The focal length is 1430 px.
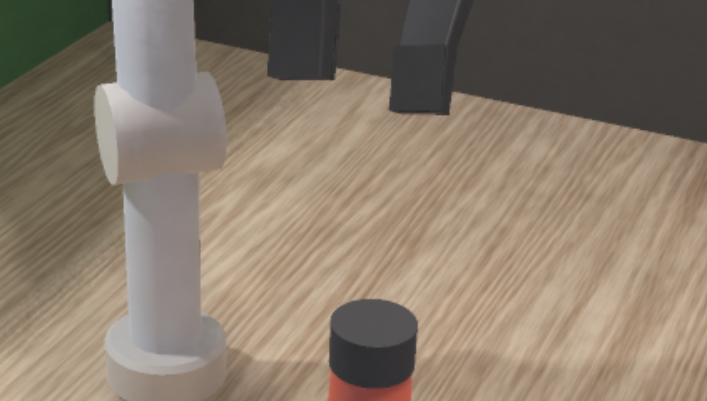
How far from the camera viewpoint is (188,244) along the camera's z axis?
89.6cm

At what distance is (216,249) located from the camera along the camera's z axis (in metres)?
1.115

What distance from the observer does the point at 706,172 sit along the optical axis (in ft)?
4.149

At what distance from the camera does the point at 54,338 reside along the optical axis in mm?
998

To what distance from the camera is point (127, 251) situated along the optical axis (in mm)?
906

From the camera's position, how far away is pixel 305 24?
1.646 ft

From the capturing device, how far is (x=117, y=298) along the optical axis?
1.048 meters
